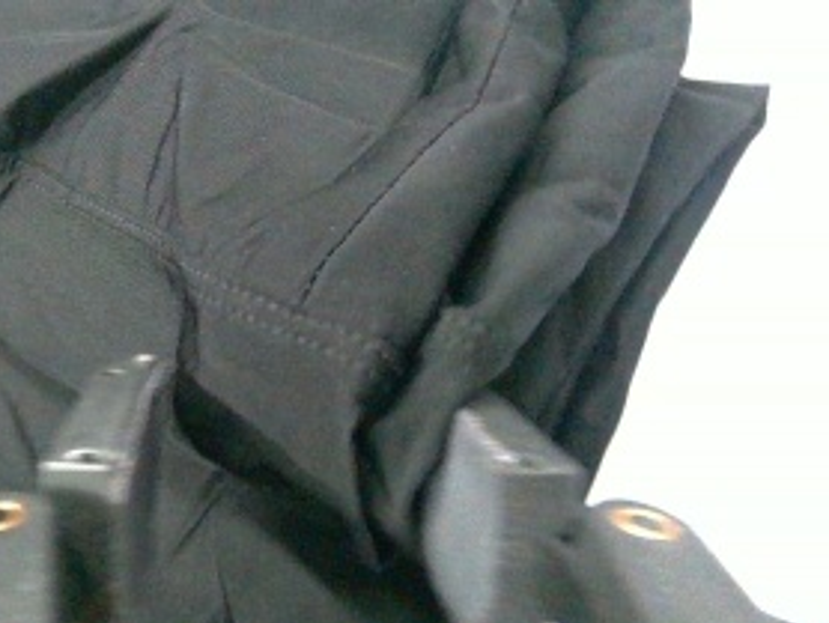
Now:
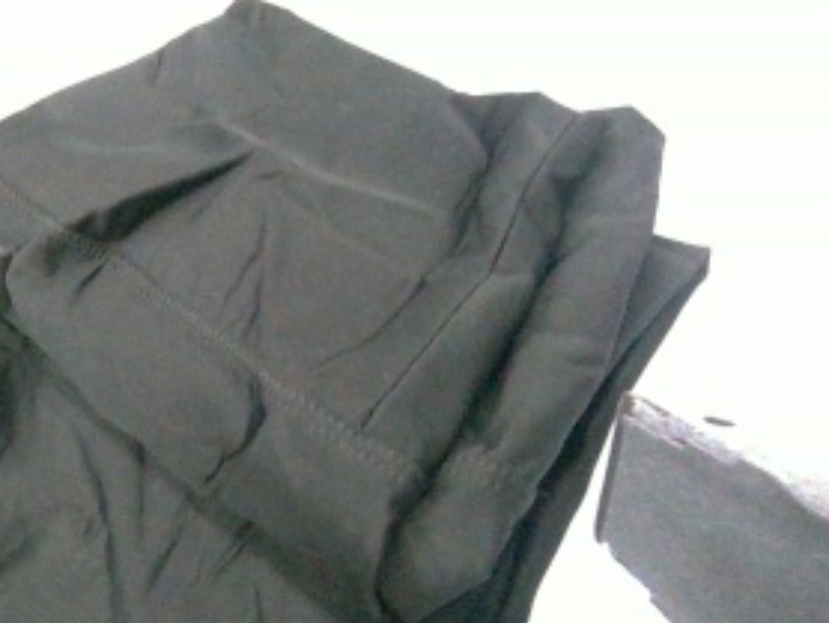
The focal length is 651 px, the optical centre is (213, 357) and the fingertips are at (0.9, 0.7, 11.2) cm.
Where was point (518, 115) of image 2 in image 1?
out of view
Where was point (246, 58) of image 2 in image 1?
out of view
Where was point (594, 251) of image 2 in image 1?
[613, 81]
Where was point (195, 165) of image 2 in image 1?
[104, 36]
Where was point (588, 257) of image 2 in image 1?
[605, 88]
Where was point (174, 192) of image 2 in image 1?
[86, 75]
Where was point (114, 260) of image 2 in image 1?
[27, 170]
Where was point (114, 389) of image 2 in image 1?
[36, 324]
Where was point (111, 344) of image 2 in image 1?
[28, 271]
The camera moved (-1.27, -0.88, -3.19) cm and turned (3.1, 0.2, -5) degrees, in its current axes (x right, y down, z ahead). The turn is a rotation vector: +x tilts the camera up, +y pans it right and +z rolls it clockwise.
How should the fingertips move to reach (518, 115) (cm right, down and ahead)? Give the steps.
In image 1: out of view, so can't triangulate
Depth by eye ≈ 18.0 cm
Right of the camera = (x − centre x) × depth / focal length = (518 − 213) × 18.0 / 651 = 8.4 cm
Down from the camera = (y − centre y) × depth / focal length = (115 − 357) × 18.0 / 651 = -6.7 cm
From the fingertips = (right, down, depth) − fingertips = (8.4, -6.7, 18.0) − (0.9, 0.7, 11.2) = (7.5, -7.4, 6.8) cm
Is that point where the fingertips would close? no
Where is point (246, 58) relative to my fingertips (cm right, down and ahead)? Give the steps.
In image 1: out of view, so can't triangulate
Depth by eye ≈ 22.0 cm
Right of the camera = (x − centre x) × depth / focal length = (246 − 213) × 22.0 / 651 = 1.1 cm
Down from the camera = (y − centre y) × depth / focal length = (58 − 357) × 22.0 / 651 = -10.1 cm
From the fingertips = (right, down, depth) − fingertips = (1.1, -10.1, 22.0) − (0.9, 0.7, 11.2) = (0.2, -10.8, 10.8) cm
Is that point where the fingertips would close? no
